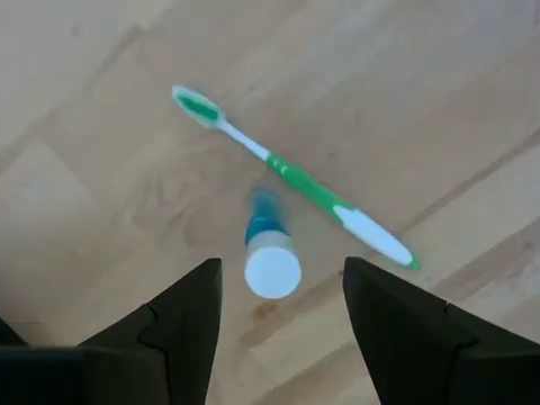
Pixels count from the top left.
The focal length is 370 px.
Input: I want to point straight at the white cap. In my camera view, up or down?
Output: down
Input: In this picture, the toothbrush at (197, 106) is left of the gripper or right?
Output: left
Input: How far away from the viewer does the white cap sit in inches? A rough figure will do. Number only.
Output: 6
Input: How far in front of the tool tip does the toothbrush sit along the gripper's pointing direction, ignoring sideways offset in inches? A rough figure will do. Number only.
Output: 4
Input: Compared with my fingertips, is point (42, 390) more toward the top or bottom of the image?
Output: bottom
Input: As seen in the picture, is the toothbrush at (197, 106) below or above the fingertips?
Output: above
